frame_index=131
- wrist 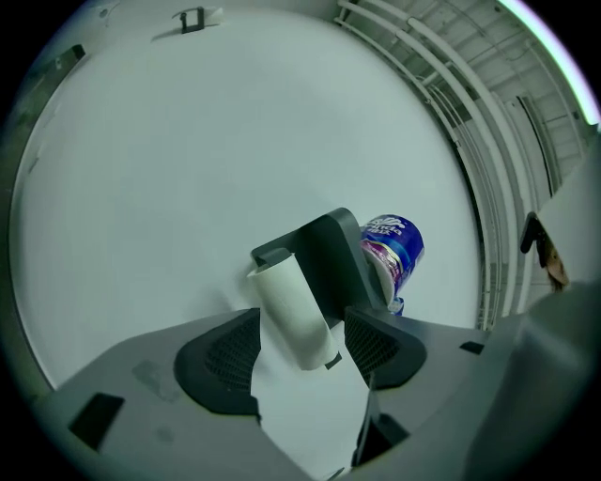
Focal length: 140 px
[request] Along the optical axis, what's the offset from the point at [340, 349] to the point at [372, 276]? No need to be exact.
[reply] Roughly -4 inches
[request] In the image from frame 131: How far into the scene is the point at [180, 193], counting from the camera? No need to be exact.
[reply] Roughly 6 inches
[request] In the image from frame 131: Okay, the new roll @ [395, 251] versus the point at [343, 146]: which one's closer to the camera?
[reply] The new roll @ [395, 251]
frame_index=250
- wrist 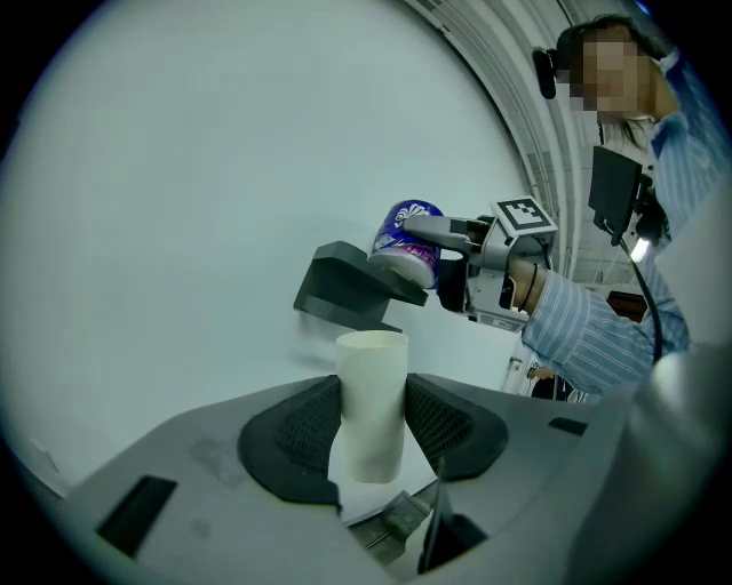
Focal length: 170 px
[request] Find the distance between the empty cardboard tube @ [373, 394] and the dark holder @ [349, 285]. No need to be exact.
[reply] Roughly 8 inches
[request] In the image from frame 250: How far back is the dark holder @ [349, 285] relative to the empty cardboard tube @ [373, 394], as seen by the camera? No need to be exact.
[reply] Roughly 8 inches
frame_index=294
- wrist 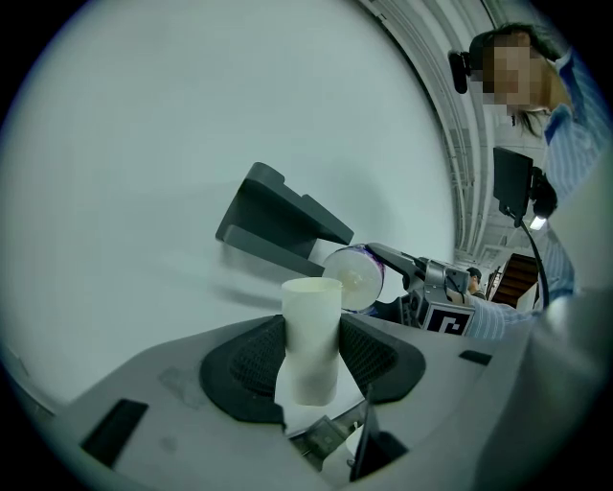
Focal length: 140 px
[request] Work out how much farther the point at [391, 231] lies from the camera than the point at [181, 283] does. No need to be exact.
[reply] Roughly 11 inches
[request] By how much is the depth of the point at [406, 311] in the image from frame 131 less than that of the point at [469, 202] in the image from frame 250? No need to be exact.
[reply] 8 inches
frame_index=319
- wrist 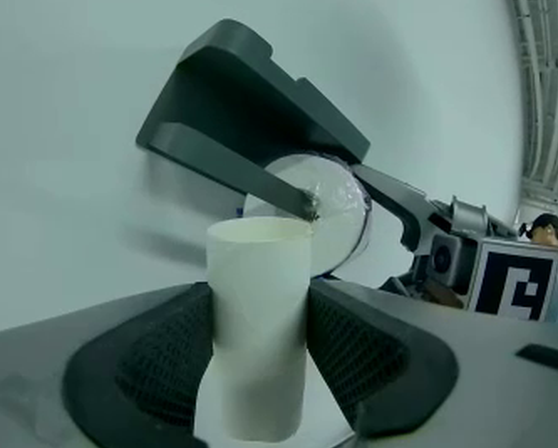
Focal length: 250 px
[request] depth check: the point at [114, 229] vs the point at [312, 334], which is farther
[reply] The point at [114, 229]
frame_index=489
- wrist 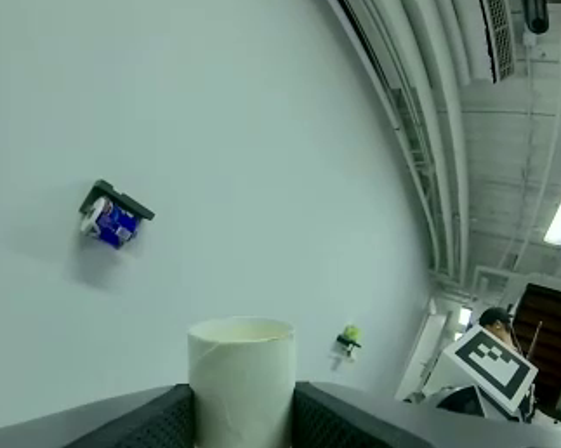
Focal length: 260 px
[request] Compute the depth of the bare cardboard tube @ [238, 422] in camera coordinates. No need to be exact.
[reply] Roughly 3 inches
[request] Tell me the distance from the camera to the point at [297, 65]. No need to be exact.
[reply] Roughly 45 inches
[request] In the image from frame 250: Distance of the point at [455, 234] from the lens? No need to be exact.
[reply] Roughly 7 inches
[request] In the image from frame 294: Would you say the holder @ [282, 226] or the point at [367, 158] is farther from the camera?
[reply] The point at [367, 158]
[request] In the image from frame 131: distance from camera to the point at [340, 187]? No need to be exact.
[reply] Roughly 9 inches
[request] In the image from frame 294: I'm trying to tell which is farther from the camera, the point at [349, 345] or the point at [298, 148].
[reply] The point at [298, 148]
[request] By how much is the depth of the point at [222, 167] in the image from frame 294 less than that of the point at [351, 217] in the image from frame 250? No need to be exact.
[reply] 4 inches
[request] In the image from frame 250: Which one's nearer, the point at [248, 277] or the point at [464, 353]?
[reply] The point at [248, 277]
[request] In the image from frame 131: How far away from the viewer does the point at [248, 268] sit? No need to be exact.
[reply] Roughly 7 inches
